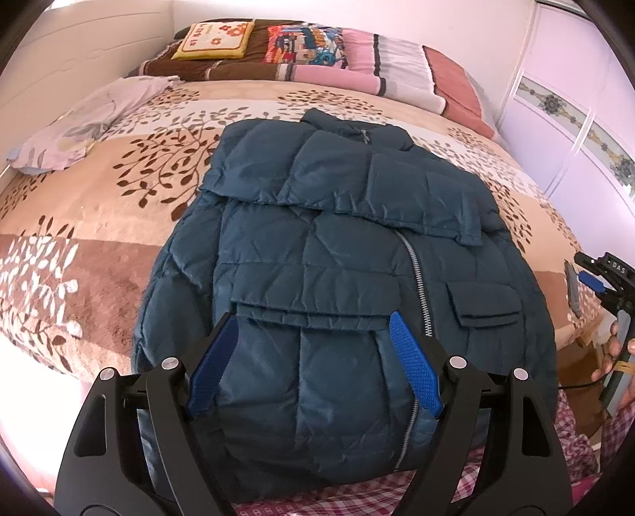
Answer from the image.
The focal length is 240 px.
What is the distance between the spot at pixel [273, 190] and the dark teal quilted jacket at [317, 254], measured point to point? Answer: 9.7 cm.
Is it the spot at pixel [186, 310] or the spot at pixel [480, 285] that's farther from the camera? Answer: The spot at pixel [480, 285].
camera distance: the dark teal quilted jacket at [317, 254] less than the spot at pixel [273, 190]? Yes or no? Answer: Yes.
